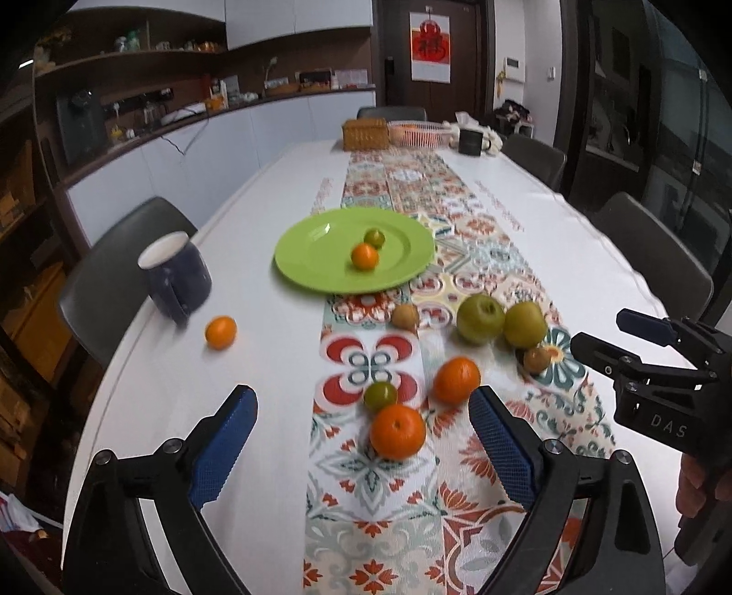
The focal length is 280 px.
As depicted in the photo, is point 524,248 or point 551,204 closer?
point 524,248

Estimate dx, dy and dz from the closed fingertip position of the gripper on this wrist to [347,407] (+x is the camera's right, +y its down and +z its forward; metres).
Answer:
(-0.013, 0.047, 0.099)

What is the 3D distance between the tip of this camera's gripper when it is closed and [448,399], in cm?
11.2

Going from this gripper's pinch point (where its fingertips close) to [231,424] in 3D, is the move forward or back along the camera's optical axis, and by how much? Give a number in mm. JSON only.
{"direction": "back", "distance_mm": 45}

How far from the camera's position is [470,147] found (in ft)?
2.645

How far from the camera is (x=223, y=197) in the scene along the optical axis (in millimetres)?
1338

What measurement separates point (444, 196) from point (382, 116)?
97.4 centimetres

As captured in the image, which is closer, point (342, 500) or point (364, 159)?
point (342, 500)

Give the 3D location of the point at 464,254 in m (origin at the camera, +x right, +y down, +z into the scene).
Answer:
(0.146, -0.082, 0.383)

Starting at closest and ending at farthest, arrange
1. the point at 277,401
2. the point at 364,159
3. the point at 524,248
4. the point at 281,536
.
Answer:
the point at 281,536 < the point at 277,401 < the point at 524,248 < the point at 364,159

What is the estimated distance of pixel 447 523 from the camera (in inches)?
6.06

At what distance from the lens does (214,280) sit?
0.369 metres

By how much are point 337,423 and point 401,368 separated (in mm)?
78

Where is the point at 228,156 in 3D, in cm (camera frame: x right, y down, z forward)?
(-78.1, -90.4, 132.7)

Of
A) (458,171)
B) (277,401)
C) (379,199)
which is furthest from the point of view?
(458,171)

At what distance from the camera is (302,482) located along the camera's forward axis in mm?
183

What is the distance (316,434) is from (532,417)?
0.190 metres

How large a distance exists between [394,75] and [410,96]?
23.4 centimetres

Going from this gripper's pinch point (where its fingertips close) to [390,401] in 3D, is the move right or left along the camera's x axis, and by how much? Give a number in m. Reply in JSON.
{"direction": "right", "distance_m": 0.022}

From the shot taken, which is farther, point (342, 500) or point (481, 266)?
point (481, 266)

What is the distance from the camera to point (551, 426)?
0.645 feet

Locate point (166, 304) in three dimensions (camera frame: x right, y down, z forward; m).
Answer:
(-0.222, -0.008, 0.263)

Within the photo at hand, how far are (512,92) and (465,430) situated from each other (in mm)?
2580

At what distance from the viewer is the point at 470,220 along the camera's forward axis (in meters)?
0.462

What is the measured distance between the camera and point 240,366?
0.862 feet

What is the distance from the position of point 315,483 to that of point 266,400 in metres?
0.089

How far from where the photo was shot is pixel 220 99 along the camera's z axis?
1.211 meters
